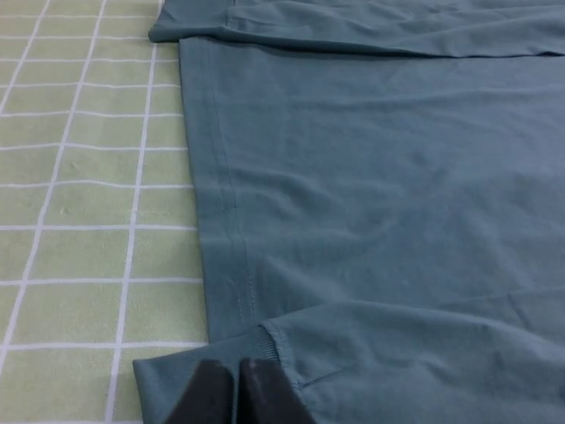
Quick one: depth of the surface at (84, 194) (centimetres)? Around 36.9 cm
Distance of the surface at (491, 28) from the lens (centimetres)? Around 54.8 cm
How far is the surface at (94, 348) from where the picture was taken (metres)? Around 0.283 m
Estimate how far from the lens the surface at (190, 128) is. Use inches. Around 17.0 in
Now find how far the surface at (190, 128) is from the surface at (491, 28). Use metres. Around 0.263 m
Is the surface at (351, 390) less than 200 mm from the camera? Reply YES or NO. NO
